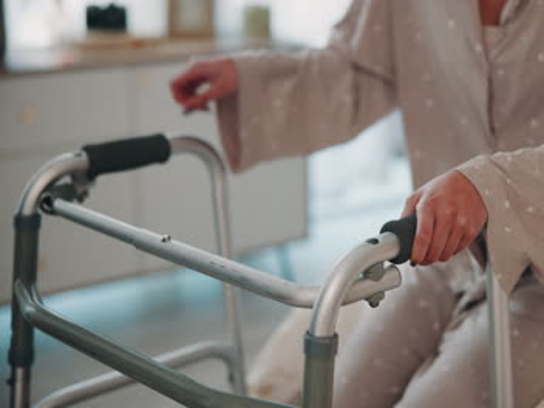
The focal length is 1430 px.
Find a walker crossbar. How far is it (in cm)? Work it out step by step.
Pixel: (215, 263)
Opposite edges: (51, 207), (397, 285)
Apparent span = sqrt((397 - 51)^2 + (285 - 207)^2) = 355 px
True span: about 41.1 cm
Distance = focal length * true span / apparent span = 1430 * 41.1 / 355 = 165.6 cm
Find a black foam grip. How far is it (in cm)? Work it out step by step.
Pixel: (125, 153)
Opposite edges: (88, 161), (169, 146)
Apparent span = sqrt((169 - 88)^2 + (161 - 146)^2) = 82 px
True span: about 11.5 cm
Distance = focal length * true span / apparent span = 1430 * 11.5 / 82 = 200.5 cm
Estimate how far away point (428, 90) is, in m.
2.195
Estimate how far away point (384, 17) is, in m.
2.240
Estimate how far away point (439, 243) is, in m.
1.622
